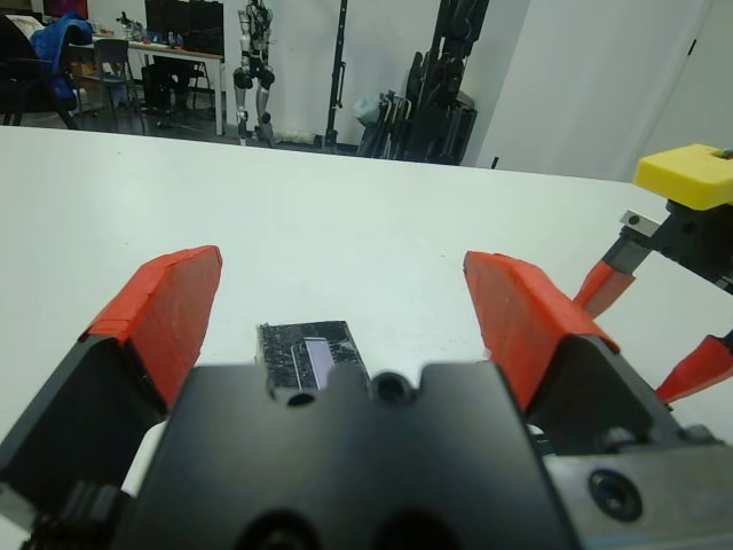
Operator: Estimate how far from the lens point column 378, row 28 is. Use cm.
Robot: 238.7
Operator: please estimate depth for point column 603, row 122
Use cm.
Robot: 199.6
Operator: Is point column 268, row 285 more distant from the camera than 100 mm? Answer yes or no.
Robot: Yes
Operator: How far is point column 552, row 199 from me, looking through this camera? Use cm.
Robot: 66.1
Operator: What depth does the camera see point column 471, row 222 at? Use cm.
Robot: 48.1
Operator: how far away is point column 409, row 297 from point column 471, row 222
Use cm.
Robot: 23.8
